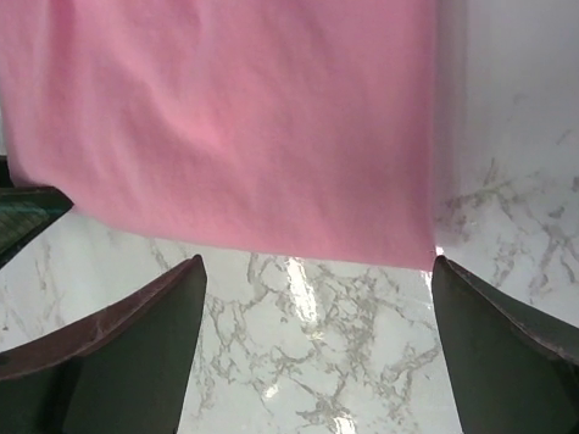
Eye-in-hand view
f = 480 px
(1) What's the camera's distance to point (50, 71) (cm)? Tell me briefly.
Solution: Relative to the camera, point (50, 71) sits at a depth of 23.5 centimeters.
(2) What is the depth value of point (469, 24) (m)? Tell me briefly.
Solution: Point (469, 24) is at a depth of 0.152 meters.
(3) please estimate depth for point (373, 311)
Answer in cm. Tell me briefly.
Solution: The z-distance from the camera to point (373, 311) is 20.8 centimeters.
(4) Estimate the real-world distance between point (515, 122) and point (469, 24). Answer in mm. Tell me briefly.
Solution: Between point (515, 122) and point (469, 24), the distance is 36 millimeters.
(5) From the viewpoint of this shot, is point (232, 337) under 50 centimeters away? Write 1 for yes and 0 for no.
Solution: 1
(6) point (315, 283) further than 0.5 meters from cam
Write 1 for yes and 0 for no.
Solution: 0
